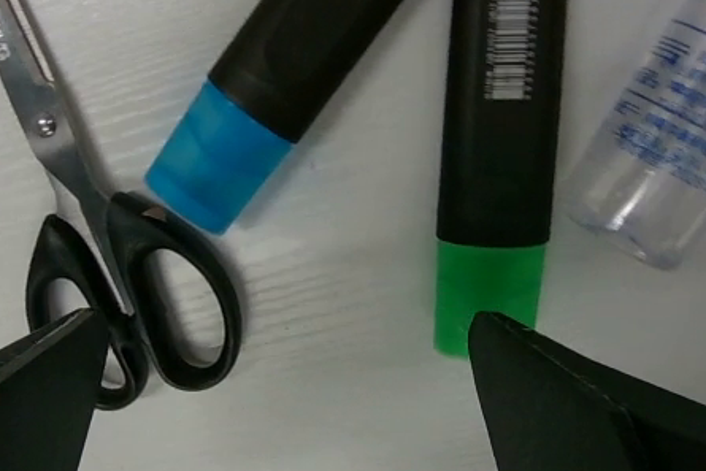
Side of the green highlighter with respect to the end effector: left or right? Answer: right
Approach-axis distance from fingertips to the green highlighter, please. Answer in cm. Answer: 2.9
